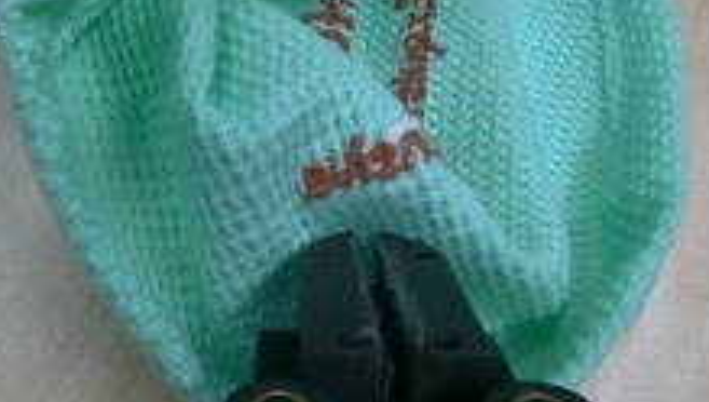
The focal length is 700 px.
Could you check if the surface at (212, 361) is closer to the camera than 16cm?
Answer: yes
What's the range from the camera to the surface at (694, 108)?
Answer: That's 15.0cm.
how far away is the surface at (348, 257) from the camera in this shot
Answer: The depth is 9.2cm.
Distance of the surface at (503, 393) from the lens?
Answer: Roughly 7.0cm.
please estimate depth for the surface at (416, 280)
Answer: Maybe 8.6cm.
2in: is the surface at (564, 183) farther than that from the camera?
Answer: yes
